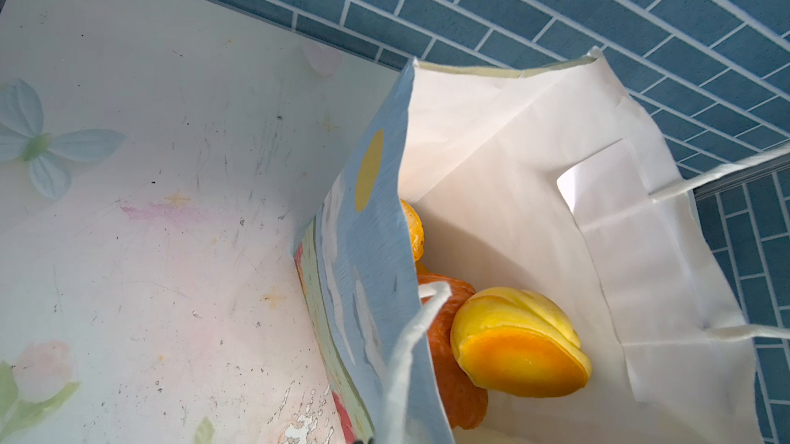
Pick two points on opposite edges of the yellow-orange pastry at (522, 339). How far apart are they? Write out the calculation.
Real size ≈ 6.2 cm
Edges: (513, 394), (531, 292)
Size in pixels = √((531 − 513)² + (394 − 292)²) = 104 px
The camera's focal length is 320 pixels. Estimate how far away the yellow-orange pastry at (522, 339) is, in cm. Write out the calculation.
Distance from the camera = focal length × real size / size in pixels = 320 × 6.2 / 104 = 19.1 cm
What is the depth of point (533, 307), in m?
0.185
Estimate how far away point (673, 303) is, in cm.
15.1
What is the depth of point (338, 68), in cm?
43.9
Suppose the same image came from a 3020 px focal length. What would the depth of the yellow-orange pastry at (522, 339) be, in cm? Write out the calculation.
Distance from the camera = focal length × real size / size in pixels = 3020 × 6.2 / 104 = 180.0 cm
